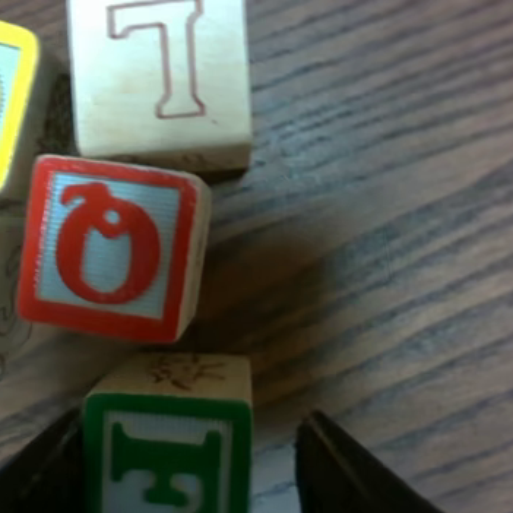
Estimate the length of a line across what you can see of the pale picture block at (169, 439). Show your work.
Real span ≈ 2.8 cm
Endpoints: (84, 439), (250, 439)
Span in pixels = 250 − 84 = 166 px
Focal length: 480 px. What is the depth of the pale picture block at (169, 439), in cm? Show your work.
Depth = focal length × real span ÷ span in pixels = 480 × 2.8 ÷ 166 = 8.1 cm
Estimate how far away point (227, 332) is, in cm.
11.1
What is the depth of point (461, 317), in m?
0.10
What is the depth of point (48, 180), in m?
0.08
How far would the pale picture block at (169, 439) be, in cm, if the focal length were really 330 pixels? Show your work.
Depth = focal length × real span ÷ span in pixels = 330 × 2.8 ÷ 166 = 5.6 cm
